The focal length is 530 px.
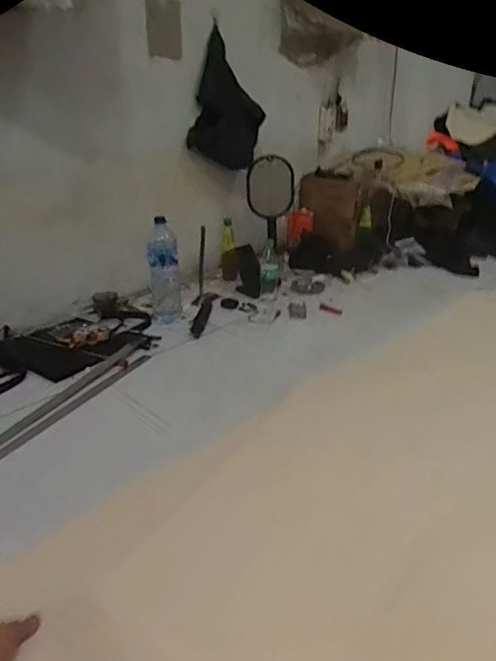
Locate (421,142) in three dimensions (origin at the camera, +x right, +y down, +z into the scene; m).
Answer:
(0.802, -0.868, 2.453)

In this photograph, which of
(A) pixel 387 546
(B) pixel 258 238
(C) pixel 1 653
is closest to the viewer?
(C) pixel 1 653

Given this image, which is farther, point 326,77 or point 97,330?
point 326,77

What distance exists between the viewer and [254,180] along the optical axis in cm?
184.2

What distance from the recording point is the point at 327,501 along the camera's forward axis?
2.668 feet

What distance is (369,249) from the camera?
1.985 meters

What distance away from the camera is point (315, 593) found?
775 millimetres

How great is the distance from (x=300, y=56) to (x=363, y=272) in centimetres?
82.6

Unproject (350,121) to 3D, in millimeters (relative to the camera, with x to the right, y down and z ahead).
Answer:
(429, -870, 2214)

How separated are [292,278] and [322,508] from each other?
113.4cm

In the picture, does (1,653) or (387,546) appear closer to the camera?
(1,653)

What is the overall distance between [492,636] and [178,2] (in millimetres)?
1664

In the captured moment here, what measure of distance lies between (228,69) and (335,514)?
4.737ft

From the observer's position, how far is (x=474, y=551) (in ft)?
2.656

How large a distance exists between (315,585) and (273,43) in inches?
67.32

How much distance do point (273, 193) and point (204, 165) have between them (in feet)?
0.889

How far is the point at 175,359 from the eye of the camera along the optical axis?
1362mm

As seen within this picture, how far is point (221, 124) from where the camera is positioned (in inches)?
66.94

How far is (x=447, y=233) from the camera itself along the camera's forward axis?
2221mm

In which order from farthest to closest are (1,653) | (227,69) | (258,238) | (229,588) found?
(258,238)
(227,69)
(229,588)
(1,653)

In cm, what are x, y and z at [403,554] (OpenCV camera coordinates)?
(23.7, 34.2, 81.1)

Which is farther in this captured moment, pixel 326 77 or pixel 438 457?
pixel 326 77

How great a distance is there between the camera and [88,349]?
136.9 centimetres
